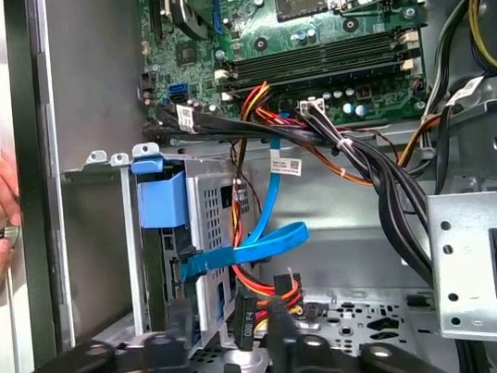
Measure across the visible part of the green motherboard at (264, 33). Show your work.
Actual size ~ 24.4 cm
Edges: (142, 33), (418, 33)
Size in pixels = 418 - 142 = 276 px
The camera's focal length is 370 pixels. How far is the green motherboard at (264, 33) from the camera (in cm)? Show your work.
Distance from the camera = focal length * actual size / size in pixels = 370 * 24.4 / 276 = 32.7 cm
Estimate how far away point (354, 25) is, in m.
0.30
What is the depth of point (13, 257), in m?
0.46
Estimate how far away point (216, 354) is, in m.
0.23
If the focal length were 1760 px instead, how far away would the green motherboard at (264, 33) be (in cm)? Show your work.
Distance from the camera = focal length * actual size / size in pixels = 1760 * 24.4 / 276 = 155.6 cm
